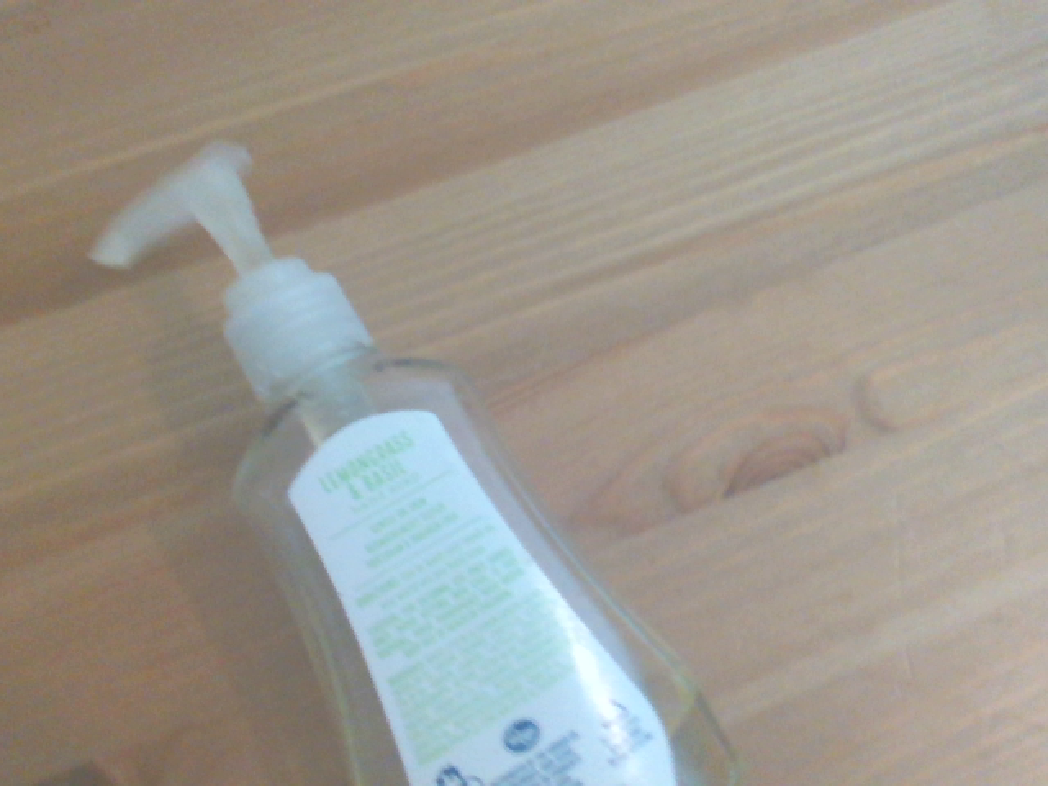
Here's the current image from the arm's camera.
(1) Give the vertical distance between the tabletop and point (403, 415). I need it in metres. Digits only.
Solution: 0.039
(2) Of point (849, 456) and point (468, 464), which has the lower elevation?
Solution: point (849, 456)
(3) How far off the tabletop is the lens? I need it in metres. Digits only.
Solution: 0.245
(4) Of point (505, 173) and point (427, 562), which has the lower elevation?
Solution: point (505, 173)
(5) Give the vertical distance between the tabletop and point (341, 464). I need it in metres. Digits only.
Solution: 0.041
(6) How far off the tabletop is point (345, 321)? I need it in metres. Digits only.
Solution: 0.029
